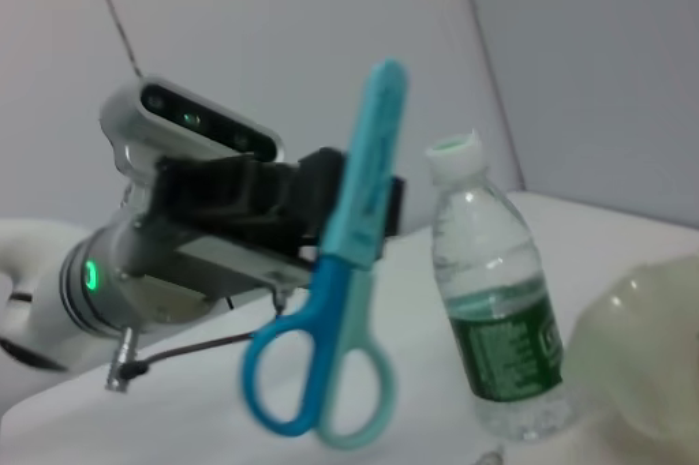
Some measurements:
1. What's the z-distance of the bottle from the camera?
45.8 cm
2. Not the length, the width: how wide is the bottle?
5.7 cm
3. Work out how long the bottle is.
18.1 cm
